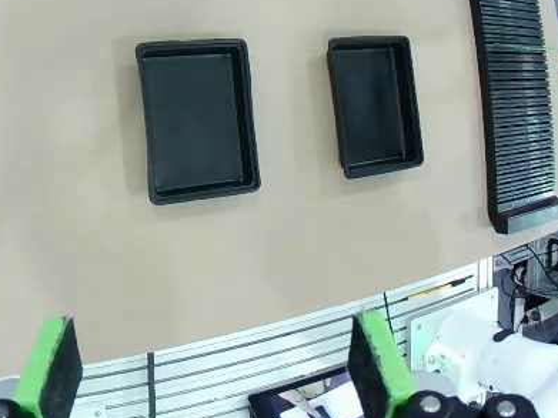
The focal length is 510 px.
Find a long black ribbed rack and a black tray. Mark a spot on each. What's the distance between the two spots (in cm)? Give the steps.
Long black ribbed rack: pixel (523, 200), depth ≈ 78.7 cm
Black tray: pixel (203, 157), depth ≈ 63.8 cm
Offset in the image plane ≈ 55.8 cm
Depth offset = 78.7 − 63.8 = 14.9 cm
Distance = √(offset in the image plane² + depth offset²) = √(55.8² + 14.9²) = 57.8 cm
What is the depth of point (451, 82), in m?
0.754
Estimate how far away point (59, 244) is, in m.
0.592
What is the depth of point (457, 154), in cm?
76.3
